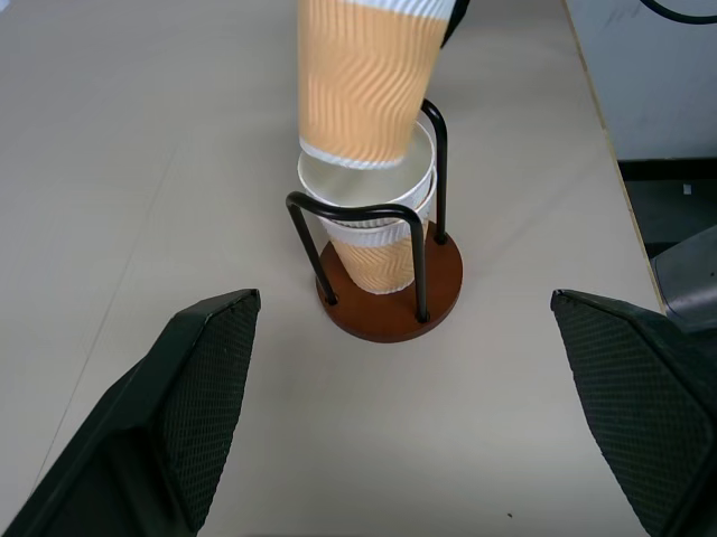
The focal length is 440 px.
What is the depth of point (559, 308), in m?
0.102
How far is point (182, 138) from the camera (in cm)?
44.2
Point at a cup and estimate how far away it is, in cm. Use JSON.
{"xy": [366, 50], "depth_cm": 15.8}
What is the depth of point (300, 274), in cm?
33.7
